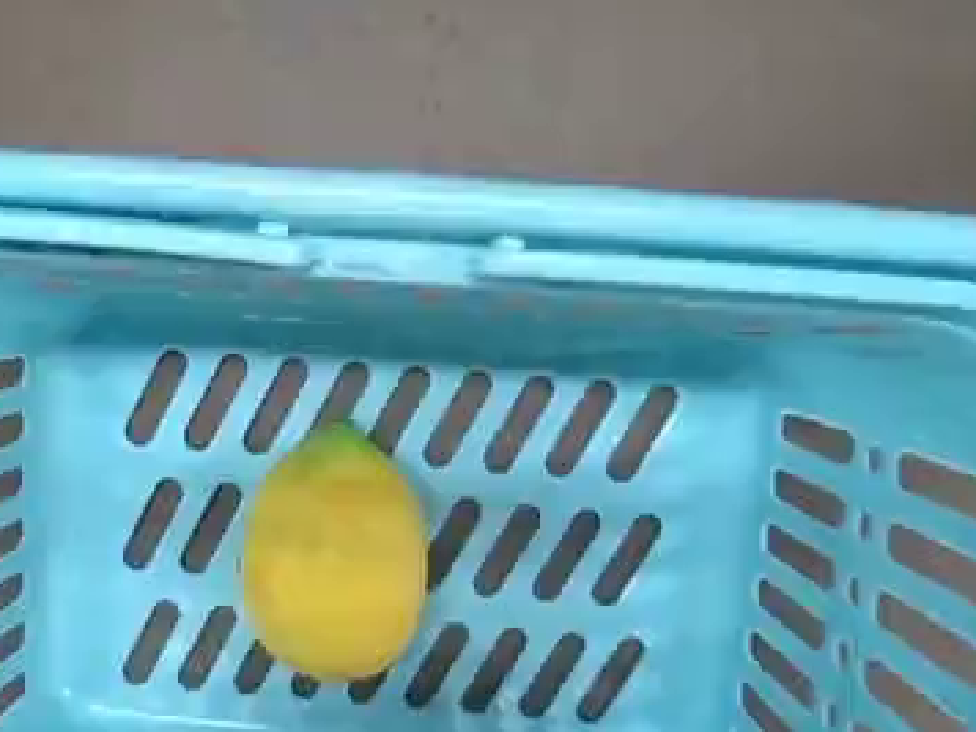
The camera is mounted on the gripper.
<question>Tell me how long the yellow fruit is, end to end.</question>
<answer>Best guess, 86 mm.</answer>
<question>need width of the yellow fruit</question>
<answer>61 mm or so.</answer>
